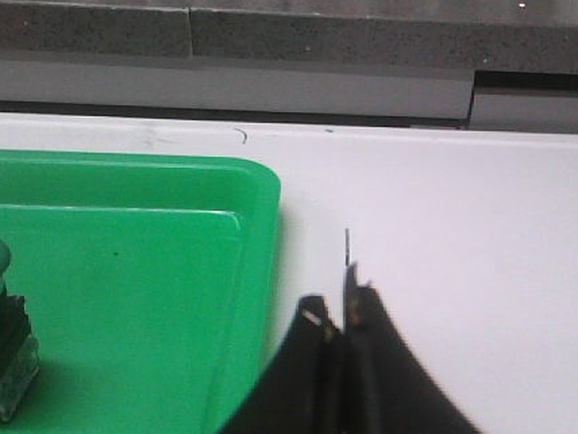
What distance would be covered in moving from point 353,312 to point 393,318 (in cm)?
25.8

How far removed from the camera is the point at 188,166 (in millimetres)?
428

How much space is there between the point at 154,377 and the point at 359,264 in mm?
135

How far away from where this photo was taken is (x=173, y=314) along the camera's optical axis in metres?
0.356

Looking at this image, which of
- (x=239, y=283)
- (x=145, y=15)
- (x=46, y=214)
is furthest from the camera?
(x=145, y=15)

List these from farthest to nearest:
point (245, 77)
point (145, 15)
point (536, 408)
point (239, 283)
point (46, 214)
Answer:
point (245, 77), point (145, 15), point (46, 214), point (239, 283), point (536, 408)

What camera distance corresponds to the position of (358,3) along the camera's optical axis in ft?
1.711

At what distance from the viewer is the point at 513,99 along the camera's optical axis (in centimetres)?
53.3

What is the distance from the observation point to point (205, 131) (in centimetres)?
53.5

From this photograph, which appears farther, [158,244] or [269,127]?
[269,127]

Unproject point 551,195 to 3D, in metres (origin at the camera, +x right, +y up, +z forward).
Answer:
(0.184, 0.015, 0.458)

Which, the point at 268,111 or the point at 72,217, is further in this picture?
the point at 268,111

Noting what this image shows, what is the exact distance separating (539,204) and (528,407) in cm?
18.0

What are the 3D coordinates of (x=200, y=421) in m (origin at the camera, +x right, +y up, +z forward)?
(-0.038, -0.088, 0.300)

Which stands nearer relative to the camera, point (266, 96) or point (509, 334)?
point (509, 334)

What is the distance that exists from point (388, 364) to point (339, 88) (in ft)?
1.532

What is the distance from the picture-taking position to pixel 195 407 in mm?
307

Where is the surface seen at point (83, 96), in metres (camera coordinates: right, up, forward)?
(-0.170, 0.100, 0.557)

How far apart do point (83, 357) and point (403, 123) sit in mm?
329

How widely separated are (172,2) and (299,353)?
0.465 metres

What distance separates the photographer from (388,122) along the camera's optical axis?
55.4cm

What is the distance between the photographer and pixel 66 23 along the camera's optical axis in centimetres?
50.8

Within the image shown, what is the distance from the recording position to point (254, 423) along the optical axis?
0.078m
